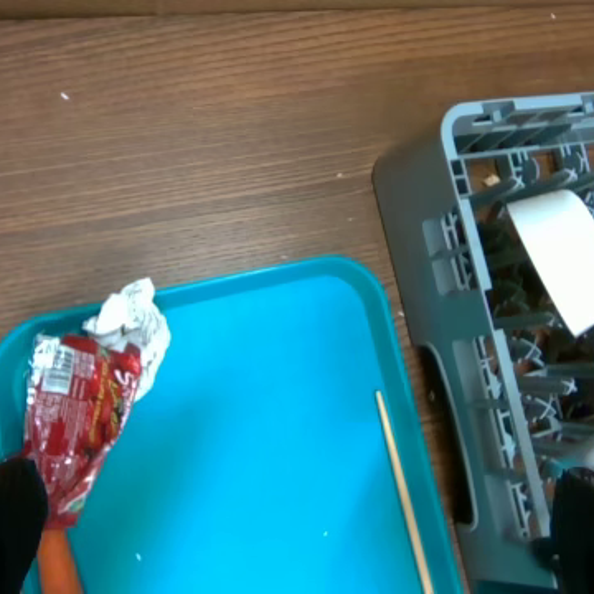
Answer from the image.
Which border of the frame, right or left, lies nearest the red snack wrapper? Left
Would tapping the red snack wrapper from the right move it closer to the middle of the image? No
